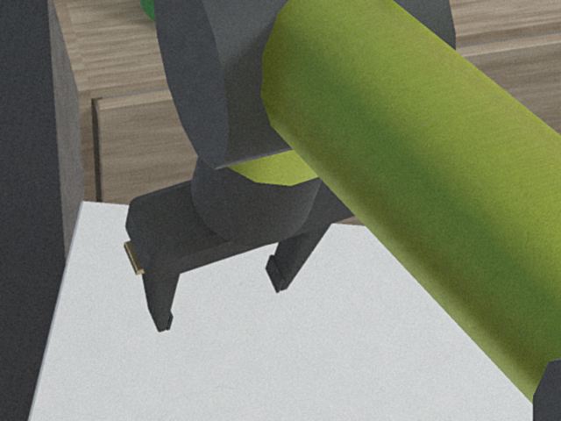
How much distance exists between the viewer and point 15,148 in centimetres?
284.8

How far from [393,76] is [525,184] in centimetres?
9.9

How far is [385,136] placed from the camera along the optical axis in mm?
709

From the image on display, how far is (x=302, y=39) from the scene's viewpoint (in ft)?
2.558

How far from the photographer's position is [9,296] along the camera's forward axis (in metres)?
2.648

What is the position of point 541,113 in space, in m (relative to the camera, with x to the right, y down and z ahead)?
(0.232, -0.086, 1.808)

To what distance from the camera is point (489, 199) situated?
649 millimetres

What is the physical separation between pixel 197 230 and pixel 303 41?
8.34 inches

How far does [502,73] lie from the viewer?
5.780 feet

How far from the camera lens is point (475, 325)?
0.647m

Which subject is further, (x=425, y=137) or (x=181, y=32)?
(x=181, y=32)

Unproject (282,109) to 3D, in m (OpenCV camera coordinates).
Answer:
(0.001, -0.039, 0.784)

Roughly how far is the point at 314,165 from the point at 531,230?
158 millimetres

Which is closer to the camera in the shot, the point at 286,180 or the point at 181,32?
the point at 181,32

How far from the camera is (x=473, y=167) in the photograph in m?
0.666

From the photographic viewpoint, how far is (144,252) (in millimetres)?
971

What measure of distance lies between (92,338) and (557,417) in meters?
0.833

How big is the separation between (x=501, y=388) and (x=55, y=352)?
29.8 centimetres

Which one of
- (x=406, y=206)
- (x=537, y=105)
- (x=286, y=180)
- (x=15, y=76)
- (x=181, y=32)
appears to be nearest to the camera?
(x=406, y=206)

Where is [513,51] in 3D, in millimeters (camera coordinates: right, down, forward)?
(200, -137, 1747)

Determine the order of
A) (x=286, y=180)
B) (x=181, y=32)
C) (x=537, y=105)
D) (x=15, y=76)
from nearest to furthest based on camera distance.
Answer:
(x=181, y=32) → (x=286, y=180) → (x=537, y=105) → (x=15, y=76)

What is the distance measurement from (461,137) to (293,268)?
1.321 ft
